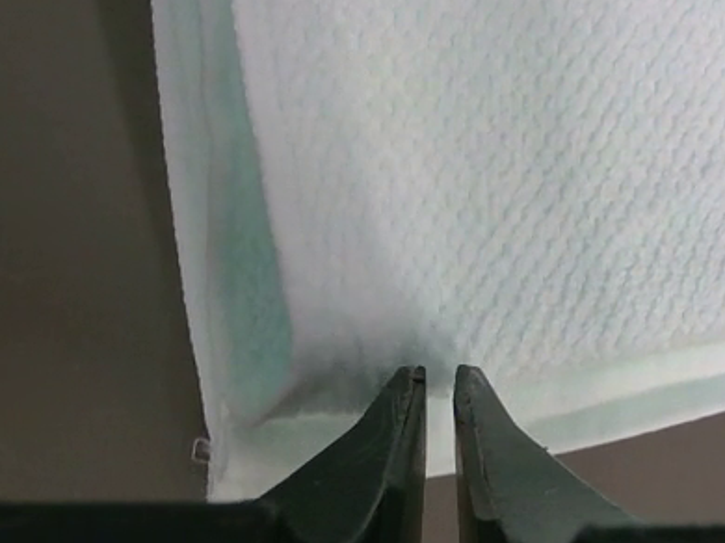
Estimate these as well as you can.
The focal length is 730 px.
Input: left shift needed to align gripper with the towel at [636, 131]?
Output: No.
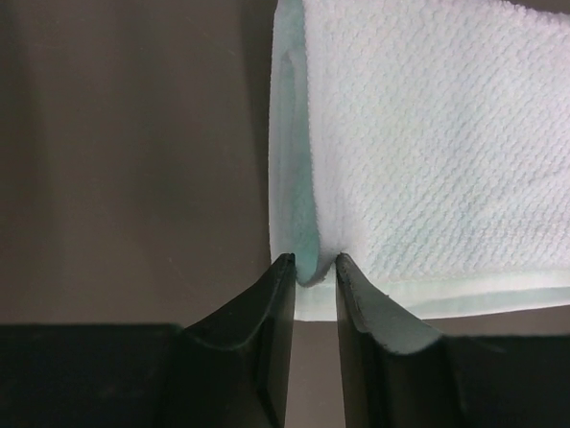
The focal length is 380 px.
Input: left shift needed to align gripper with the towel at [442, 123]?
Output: No.
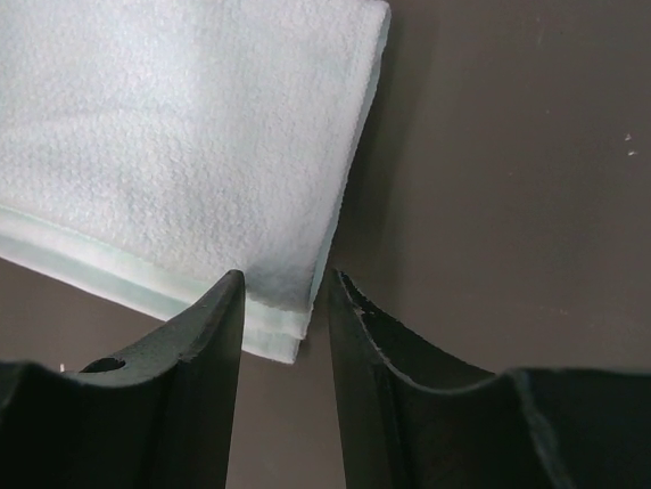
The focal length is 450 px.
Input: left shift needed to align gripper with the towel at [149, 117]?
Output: Yes.
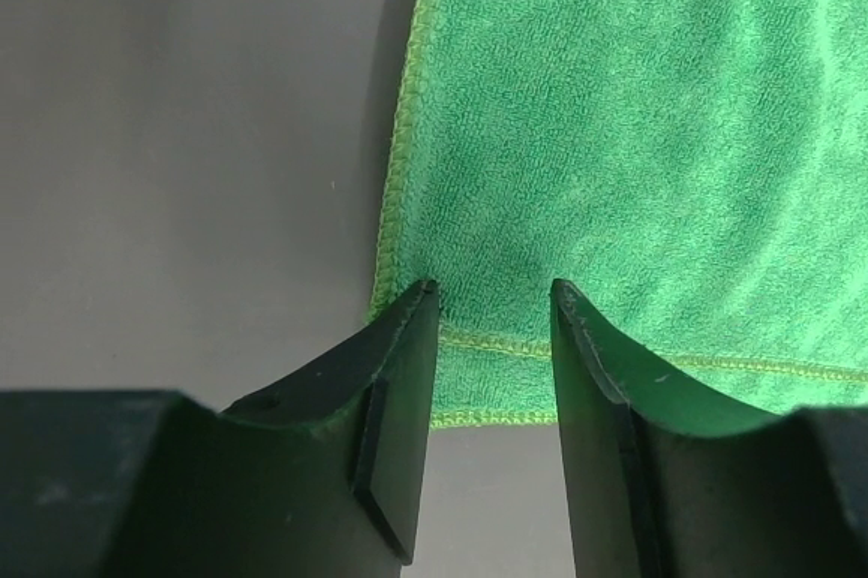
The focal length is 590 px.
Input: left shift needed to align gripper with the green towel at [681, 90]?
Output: No.
